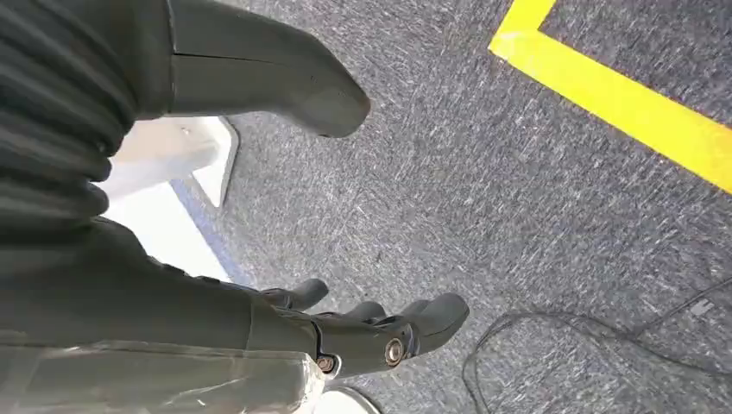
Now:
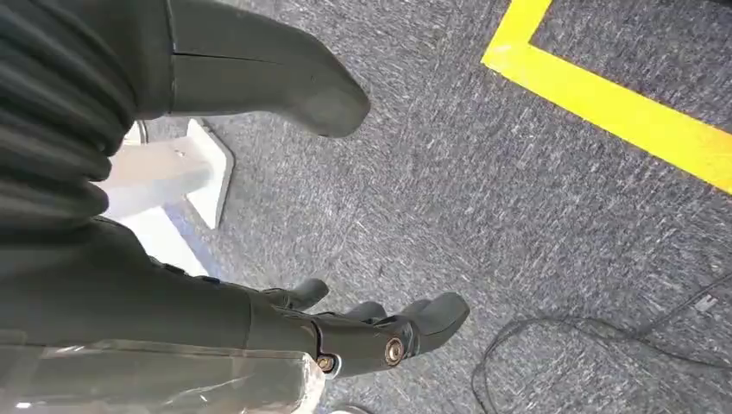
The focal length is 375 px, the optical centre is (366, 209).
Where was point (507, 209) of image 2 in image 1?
[506, 201]
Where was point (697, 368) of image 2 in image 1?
[687, 371]
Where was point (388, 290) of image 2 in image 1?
[385, 276]
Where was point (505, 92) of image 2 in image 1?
[511, 81]
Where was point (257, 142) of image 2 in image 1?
[262, 122]
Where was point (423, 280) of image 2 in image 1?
[420, 269]
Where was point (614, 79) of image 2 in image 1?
[624, 72]
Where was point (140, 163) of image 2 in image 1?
[145, 139]
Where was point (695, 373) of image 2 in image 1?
[685, 376]
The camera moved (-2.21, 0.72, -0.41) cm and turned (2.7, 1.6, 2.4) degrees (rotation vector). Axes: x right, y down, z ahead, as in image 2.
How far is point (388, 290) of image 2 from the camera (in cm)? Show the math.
Match in image 1: (385, 276)
Lens distortion: small
With the camera's turn undone = (385, 276) rotated by (-2.7, -1.6, -2.4) degrees = (378, 294)
Disparity in x = 378 - 388 = -10 px
Pixels from centre = 378 - 366 = 12 px
Depth = (focal length × move right - pixels from centre × move ahead) / disparity = (375 × (-2.21) - 12 × (-0.41)) / (-10) = (-828.75 - (-4.92)) / (-10) = -823.83 / (-10) = 82.4 cm
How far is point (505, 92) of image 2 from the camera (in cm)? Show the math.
Match in image 1: (511, 81)
Lens distortion: small
With the camera's turn undone = (511, 81) rotated by (-2.7, -1.6, -2.4) degrees = (492, 96)
Disparity in x = 492 - 505 = -13 px
Pixels from centre = 492 - 366 = 126 px
Depth = (focal length × move right - pixels from centre × move ahead) / disparity = (375 × (-2.21) - 126 × (-0.41)) / (-13) = (-828.75 - (-51.66)) / (-13) = -777.09 / (-13) = 59.8 cm
